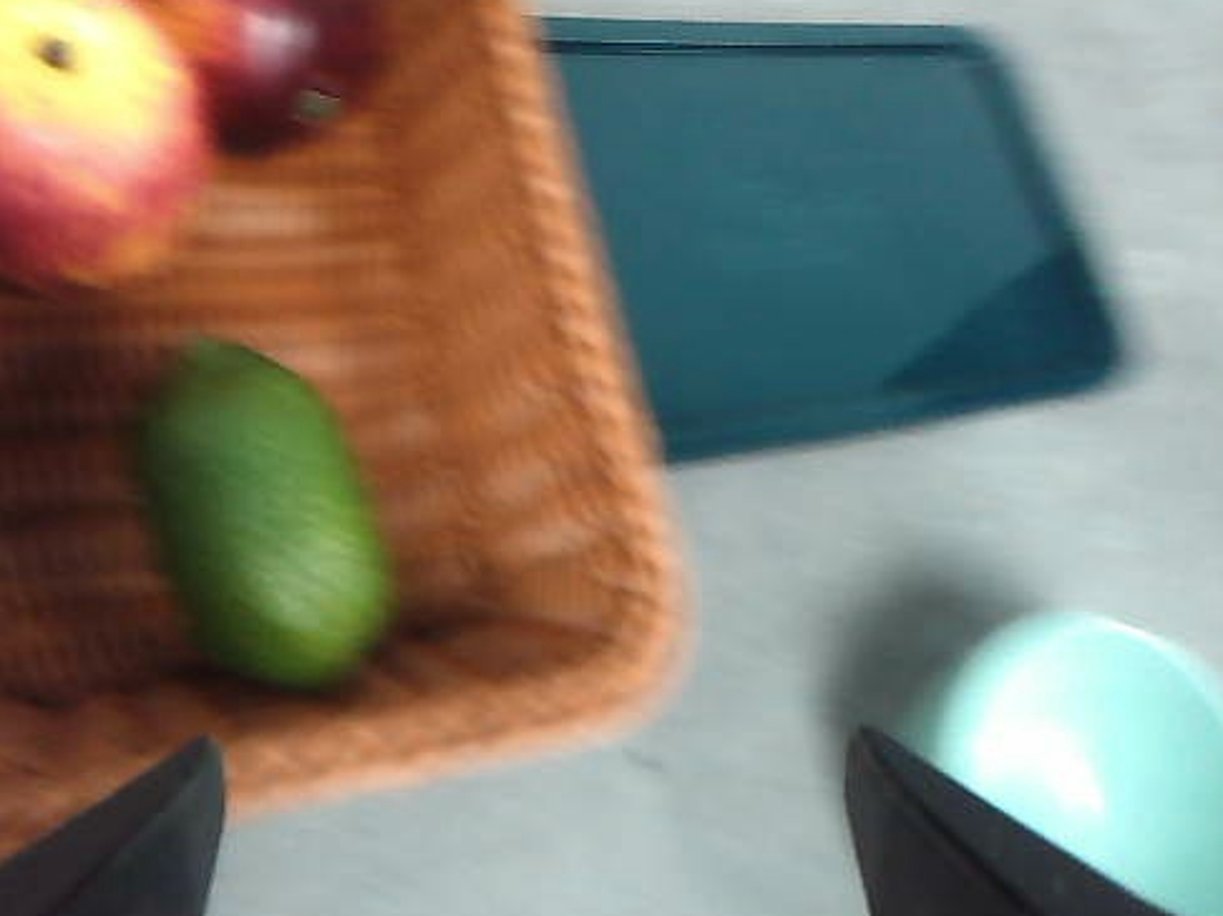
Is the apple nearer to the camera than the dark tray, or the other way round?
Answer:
apple
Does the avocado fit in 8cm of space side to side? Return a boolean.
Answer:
true
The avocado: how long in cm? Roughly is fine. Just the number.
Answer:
9
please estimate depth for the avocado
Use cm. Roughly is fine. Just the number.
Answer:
25
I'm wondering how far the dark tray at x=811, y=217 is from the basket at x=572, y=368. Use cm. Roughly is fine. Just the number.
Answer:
17
